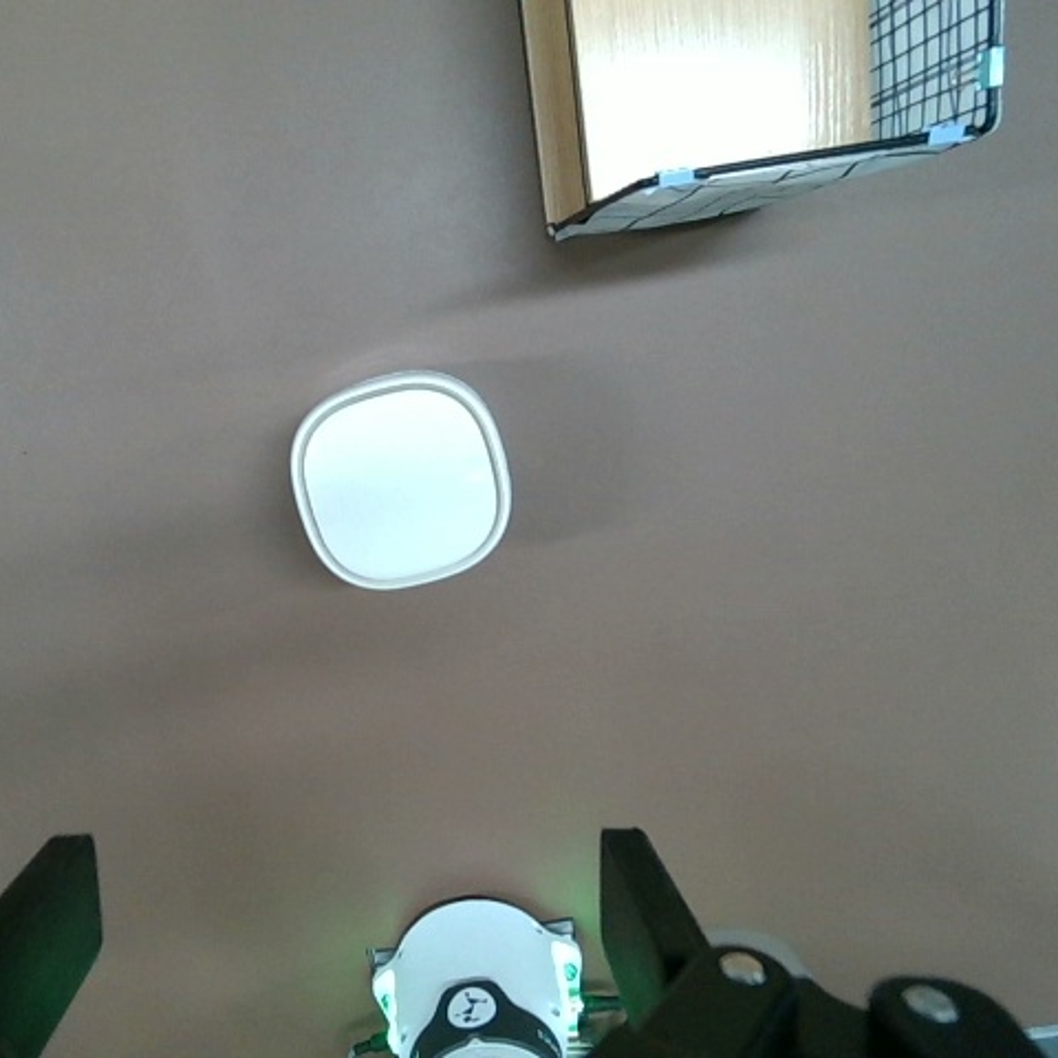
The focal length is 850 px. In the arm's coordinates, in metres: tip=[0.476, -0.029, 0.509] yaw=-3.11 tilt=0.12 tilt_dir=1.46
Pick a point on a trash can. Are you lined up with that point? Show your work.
Trash can: pixel (397, 479)
Spot straight below the gripper: (408, 463)
Error right in the image ≈ -0.007 m
Error up in the image ≈ -0.010 m
Image right, in the arm's axes = (cos(yaw), sin(yaw)) = (cos(-3.11), sin(-3.11)) = (-1.000, -0.032)
Image up, in the arm's axes = (-sin(yaw), cos(yaw)) = (0.032, -1.000)
Move = error right · image right + error up · image up = -0.007 · (-1.000, -0.032) + (-0.010) · (0.032, -1.000) = (0.007, 0.010) m
Goal = tip + move = (0.476, -0.029) + (0.007, 0.010) = (0.483, -0.019) m
Distance to move = √(0.007² + 0.010²) = 0.012 m
Lined up (within 0.02 m)? 0.012 < 0.02, so yes
